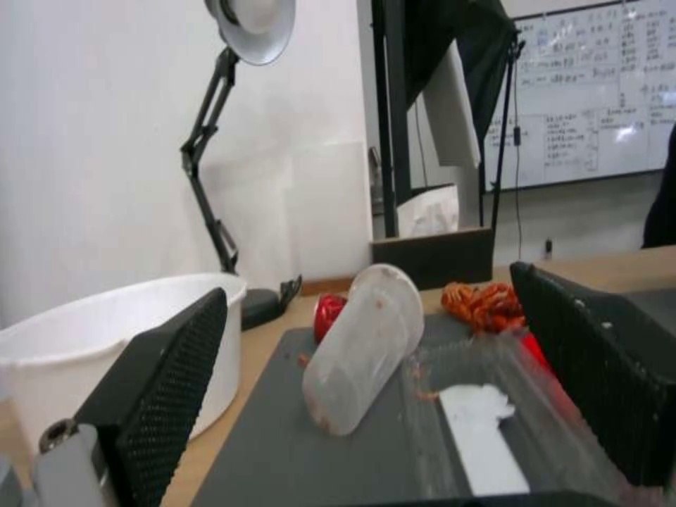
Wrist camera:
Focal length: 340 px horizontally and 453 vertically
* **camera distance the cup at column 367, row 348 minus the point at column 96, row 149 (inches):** -18.4
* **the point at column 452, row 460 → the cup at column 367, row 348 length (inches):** 3.7
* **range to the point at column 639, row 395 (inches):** 2.7
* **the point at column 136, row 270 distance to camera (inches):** 31.3
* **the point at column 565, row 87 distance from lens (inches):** 88.9
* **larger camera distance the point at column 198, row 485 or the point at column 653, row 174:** point at column 653, row 174
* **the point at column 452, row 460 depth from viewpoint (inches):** 9.5
